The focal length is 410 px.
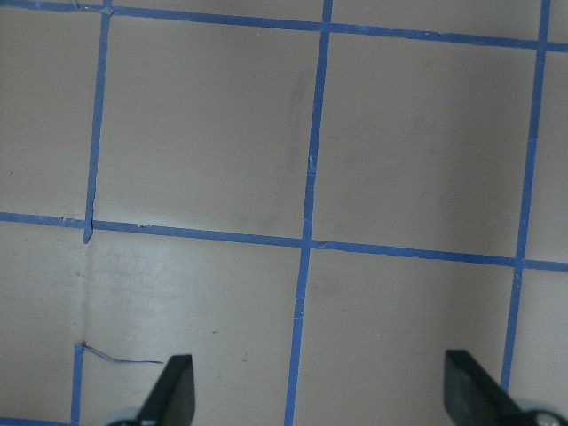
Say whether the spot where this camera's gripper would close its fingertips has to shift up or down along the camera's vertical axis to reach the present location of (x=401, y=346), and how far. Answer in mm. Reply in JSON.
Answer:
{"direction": "down", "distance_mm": 93}

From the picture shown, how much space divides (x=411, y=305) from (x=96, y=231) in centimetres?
36.5

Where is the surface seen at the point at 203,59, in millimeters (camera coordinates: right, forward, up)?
(-90, 455, 169)

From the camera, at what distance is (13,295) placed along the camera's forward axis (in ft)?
1.547

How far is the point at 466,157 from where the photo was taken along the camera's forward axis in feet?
1.491

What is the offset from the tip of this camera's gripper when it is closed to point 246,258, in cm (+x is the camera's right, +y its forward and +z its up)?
(-5.6, 30.4, 0.6)

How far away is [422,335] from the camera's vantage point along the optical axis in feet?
1.525

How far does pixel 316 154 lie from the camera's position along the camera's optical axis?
0.457m

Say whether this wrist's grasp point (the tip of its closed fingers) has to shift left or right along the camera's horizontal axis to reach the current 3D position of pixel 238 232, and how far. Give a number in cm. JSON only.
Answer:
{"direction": "left", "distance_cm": 6.5}

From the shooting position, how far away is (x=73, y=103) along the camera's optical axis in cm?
46.0

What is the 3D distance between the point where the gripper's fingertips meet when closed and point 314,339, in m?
0.320

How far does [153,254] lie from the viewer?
1.529 feet

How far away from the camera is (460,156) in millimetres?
454

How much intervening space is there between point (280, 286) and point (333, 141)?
172mm

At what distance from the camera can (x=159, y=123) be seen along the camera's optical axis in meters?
0.459

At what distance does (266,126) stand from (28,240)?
30.0cm

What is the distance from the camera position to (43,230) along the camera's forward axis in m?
0.467

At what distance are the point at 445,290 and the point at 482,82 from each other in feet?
0.761

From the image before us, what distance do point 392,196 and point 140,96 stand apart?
301 mm

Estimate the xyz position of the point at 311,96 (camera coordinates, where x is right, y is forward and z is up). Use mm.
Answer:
(29, 454, 129)

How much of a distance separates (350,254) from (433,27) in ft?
0.865

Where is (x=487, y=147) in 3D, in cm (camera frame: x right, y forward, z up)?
(22.2, 45.3, 7.2)
